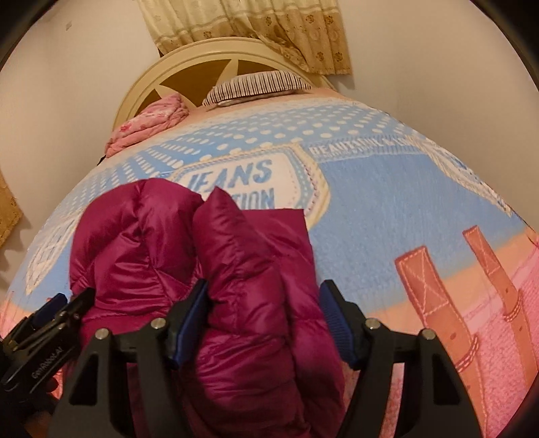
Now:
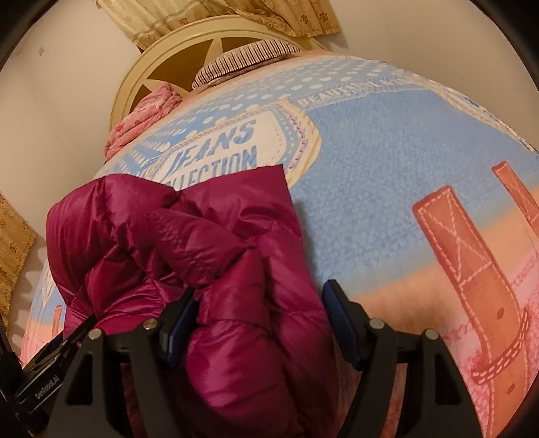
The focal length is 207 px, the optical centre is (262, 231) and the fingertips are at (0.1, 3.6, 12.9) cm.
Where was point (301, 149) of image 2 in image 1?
[313, 200]
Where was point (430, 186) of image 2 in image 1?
[409, 245]
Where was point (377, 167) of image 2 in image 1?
[373, 226]
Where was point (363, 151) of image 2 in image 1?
[363, 210]
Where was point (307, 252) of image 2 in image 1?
[317, 284]
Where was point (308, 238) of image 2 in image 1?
[318, 275]
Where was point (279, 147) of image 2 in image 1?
[294, 194]
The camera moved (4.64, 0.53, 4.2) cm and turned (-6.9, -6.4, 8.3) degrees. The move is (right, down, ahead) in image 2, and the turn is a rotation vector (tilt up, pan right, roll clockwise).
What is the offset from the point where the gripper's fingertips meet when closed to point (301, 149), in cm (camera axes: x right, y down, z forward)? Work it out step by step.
Same point in image 1: (313, 200)
Lens distortion: small
Corrected for the turn = (313, 200) rotated by (6.9, 6.4, -8.3) degrees = (333, 163)
Disparity in x = 333 - 301 = 32 px
Pixels from centre = 333 - 262 = 71 px
Depth = (focal length * move right - pixels from centre * move ahead) / disparity = (207 * 4.64 - 71 * 4.2) / 32 = (960.48 - 298.2) / 32 = 662.28 / 32 = 20.7 cm
Right of the camera ≈ 4.2 cm
Down from the camera ≈ -8.8 cm
Offset = (right, down, depth) - fingertips = (4.2, -8.8, 20.7) - (0.1, 3.6, 12.9) = (4.1, -12.4, 7.8) cm
Would closing now pinch that exact spot? no
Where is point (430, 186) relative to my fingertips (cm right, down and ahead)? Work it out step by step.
Same point in image 1: (409, 245)
Lens distortion: too large to triangulate
Estimated depth ≈ 12.2 cm
Right of the camera ≈ 13.4 cm
Down from the camera ≈ -3.6 cm
Offset = (right, down, depth) - fingertips = (13.4, -3.6, 12.2) - (0.1, 3.6, 12.9) = (13.3, -7.2, -0.7) cm
Would closing now pinch that exact spot? no
